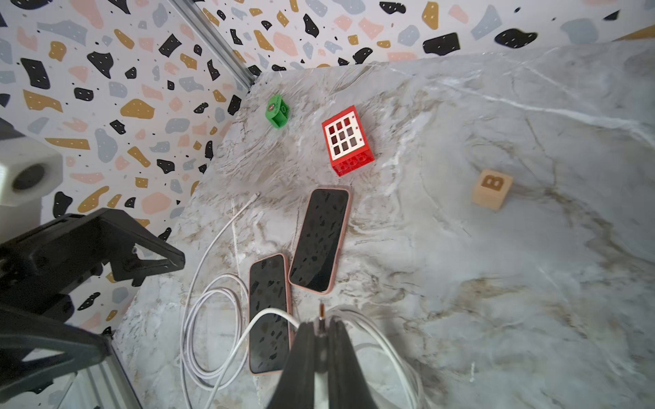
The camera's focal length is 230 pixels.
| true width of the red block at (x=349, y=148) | 2.5 inches |
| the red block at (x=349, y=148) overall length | 3.8 inches |
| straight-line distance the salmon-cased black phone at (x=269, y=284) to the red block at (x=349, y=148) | 9.2 inches |
